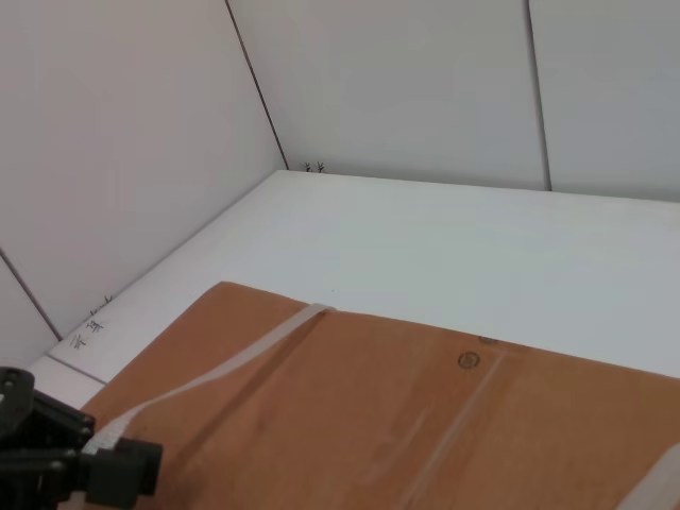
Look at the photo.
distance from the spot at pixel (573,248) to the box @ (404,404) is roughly 23.2 cm
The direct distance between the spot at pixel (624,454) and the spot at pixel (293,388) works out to 26.1 cm.
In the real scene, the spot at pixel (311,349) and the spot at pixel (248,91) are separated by 48.0 cm, point to point.
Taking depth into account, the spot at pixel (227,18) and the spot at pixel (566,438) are 69.6 cm apart.
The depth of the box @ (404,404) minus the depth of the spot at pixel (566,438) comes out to 6.7 cm.
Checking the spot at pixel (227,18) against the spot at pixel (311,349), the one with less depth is the spot at pixel (311,349).
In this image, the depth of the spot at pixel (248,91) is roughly 92.7 cm.
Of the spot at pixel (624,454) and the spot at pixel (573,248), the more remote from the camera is the spot at pixel (573,248).
